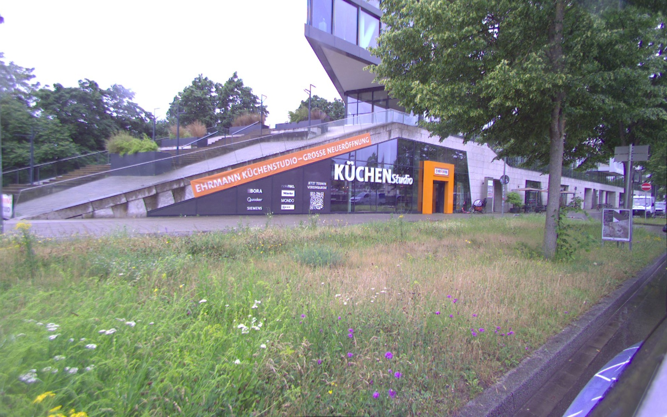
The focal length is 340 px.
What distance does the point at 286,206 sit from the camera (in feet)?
63.3

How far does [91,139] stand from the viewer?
115 ft

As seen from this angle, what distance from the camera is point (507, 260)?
671 centimetres

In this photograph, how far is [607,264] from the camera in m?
6.87

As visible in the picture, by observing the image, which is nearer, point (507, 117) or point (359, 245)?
point (359, 245)

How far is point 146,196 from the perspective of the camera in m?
15.0

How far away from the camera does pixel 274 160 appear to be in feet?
61.4

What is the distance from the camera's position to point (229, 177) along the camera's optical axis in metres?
17.2

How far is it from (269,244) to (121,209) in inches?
401

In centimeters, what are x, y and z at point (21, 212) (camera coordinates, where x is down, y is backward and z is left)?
(32, -1417, 1262)

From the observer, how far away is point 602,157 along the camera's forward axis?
16.6 metres

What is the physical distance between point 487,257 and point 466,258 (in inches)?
19.7

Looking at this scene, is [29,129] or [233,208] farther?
[29,129]

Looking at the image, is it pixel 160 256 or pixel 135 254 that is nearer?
pixel 135 254

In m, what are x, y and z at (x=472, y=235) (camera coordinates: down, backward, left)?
(0.93, -10.81, -4.49)

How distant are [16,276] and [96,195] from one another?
37.6ft

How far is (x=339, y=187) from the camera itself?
261ft

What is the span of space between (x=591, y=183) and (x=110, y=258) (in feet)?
246

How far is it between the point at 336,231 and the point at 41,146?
36239 millimetres

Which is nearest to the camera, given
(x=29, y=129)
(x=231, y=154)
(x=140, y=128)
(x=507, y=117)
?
(x=507, y=117)

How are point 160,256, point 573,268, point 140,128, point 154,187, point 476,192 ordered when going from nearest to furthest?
point 160,256, point 573,268, point 154,187, point 476,192, point 140,128

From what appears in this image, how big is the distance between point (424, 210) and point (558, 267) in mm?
20770

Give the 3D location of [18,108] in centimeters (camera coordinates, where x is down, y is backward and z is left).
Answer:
(-916, -3419, 3079)
